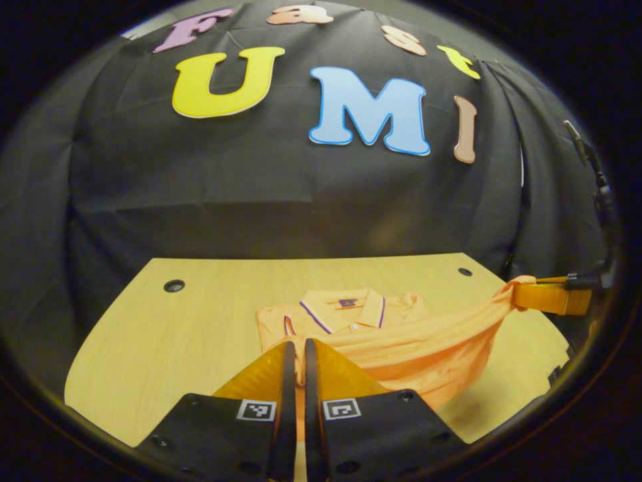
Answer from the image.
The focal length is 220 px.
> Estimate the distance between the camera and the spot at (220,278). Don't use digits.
Forty-nine centimetres.
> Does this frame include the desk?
Yes.
